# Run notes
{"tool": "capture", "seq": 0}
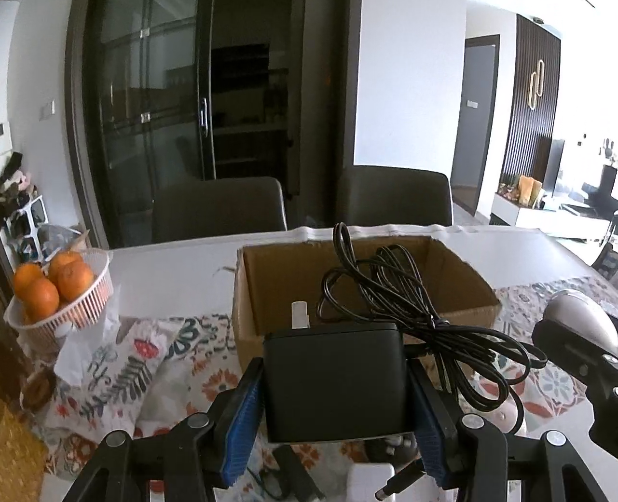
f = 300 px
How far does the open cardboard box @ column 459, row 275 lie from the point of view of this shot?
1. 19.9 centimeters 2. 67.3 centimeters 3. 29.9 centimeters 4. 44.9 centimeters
3. 29.9 centimeters
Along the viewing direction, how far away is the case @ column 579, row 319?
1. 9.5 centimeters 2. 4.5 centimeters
1. 9.5 centimeters
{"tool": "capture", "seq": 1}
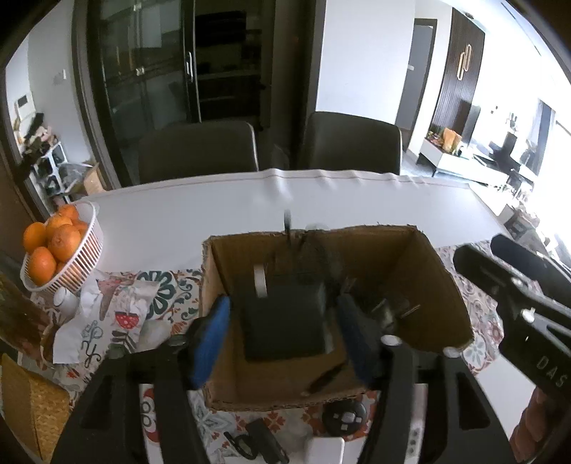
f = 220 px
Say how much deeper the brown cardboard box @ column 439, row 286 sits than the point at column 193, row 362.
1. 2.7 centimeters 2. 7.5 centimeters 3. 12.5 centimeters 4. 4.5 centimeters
3. 12.5 centimeters
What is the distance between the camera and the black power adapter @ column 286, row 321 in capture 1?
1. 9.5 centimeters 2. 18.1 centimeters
1. 9.5 centimeters
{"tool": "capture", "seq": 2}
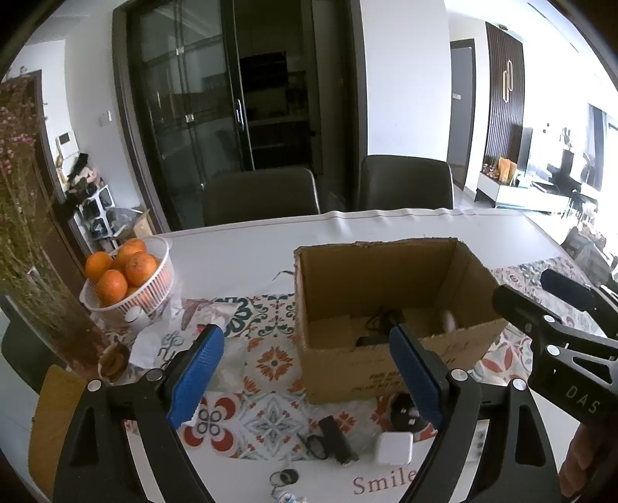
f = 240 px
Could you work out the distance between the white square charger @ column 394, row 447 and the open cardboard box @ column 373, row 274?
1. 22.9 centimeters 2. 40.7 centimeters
1. 22.9 centimeters
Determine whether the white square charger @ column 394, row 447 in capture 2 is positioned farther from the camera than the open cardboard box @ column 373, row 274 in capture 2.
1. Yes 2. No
2. No
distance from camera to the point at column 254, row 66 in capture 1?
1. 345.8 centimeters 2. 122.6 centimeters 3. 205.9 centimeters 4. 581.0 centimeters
3. 205.9 centimeters
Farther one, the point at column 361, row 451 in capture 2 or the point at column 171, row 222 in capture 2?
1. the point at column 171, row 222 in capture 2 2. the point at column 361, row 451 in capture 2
1. the point at column 171, row 222 in capture 2
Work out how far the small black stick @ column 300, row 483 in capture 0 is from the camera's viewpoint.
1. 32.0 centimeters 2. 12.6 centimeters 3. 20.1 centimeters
3. 20.1 centimeters
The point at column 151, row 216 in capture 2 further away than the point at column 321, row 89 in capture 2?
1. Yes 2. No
1. Yes
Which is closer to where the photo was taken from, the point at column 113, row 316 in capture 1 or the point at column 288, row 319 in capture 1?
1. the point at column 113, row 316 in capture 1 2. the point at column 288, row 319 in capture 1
2. the point at column 288, row 319 in capture 1
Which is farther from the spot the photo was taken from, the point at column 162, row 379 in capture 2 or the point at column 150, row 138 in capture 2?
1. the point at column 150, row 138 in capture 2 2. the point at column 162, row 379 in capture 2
1. the point at column 150, row 138 in capture 2
